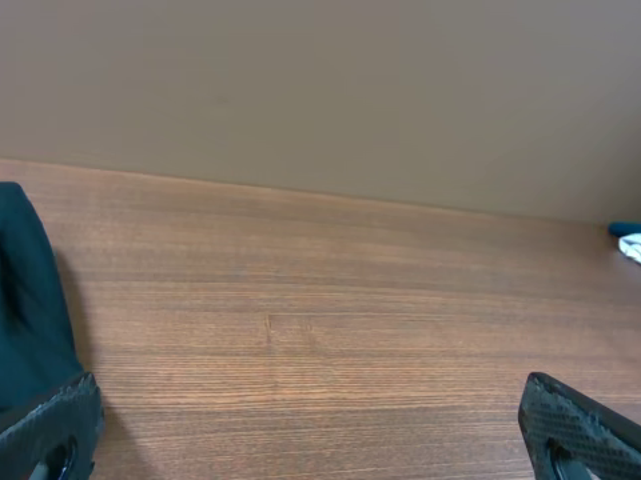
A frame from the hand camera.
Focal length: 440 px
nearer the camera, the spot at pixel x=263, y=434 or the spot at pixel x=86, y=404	the spot at pixel x=86, y=404
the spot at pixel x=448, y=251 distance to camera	57.1 centimetres
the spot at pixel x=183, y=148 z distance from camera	57.0 centimetres
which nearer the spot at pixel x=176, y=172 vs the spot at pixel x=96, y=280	the spot at pixel x=96, y=280
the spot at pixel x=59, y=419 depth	7.9 centimetres
